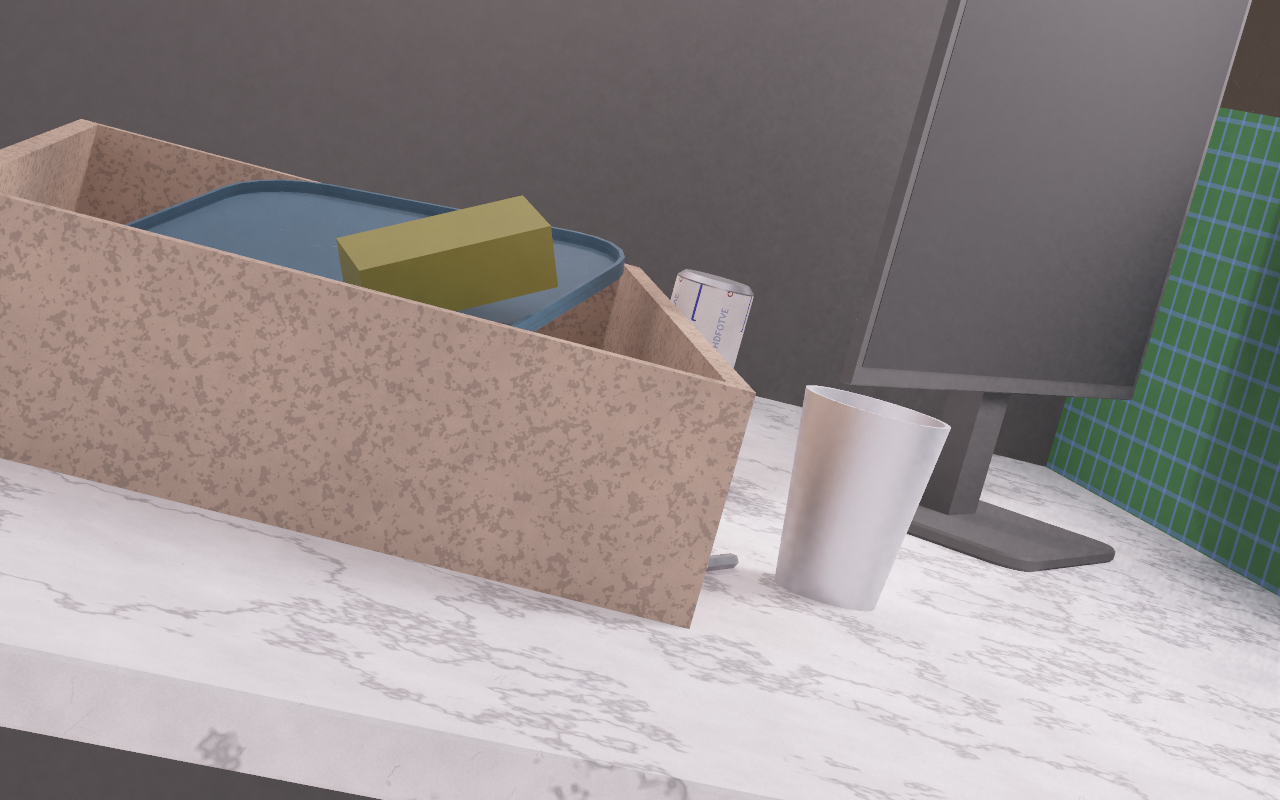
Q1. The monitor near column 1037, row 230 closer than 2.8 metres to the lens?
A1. Yes

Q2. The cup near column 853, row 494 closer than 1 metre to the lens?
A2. No

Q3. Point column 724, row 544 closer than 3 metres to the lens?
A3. Yes

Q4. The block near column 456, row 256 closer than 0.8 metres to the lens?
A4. No

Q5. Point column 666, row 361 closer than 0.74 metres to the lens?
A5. No

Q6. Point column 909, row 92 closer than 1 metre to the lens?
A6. No

